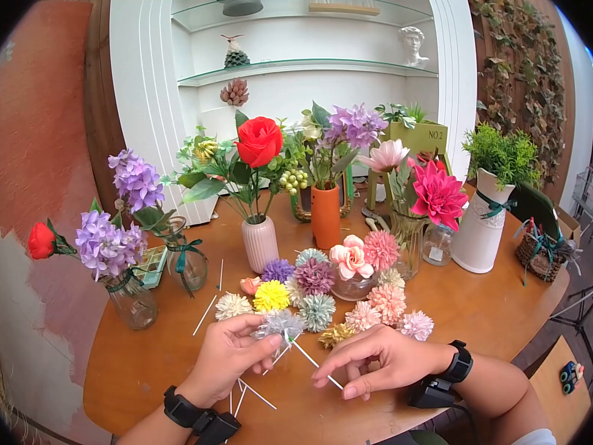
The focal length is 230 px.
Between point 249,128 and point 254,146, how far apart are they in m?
0.03

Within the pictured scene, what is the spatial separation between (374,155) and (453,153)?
47.5cm

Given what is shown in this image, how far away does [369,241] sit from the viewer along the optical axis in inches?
13.32

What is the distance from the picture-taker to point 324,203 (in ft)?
1.51

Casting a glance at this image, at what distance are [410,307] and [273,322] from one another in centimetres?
27.0

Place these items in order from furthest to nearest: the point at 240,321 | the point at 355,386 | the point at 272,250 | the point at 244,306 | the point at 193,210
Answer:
the point at 193,210
the point at 272,250
the point at 244,306
the point at 240,321
the point at 355,386

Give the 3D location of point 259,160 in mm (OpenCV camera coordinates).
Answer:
(-41, -69, 245)

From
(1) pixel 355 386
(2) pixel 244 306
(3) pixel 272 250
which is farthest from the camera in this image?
(3) pixel 272 250

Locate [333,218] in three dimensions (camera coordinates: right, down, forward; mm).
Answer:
(77, -8, 477)

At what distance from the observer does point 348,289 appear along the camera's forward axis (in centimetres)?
37.5

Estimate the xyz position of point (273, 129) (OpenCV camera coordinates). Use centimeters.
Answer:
(-2.6, -10.6, 24.3)

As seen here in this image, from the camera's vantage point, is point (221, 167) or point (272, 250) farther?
point (272, 250)

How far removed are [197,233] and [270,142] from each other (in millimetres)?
453

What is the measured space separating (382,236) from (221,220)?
476mm

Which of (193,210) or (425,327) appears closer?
(425,327)

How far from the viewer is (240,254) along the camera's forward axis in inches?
20.60

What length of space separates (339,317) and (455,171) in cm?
64.8

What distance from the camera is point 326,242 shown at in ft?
1.62

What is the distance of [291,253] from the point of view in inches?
21.70

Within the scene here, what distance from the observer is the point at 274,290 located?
362mm

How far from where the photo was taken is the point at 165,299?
15.88 inches

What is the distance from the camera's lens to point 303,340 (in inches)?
12.88
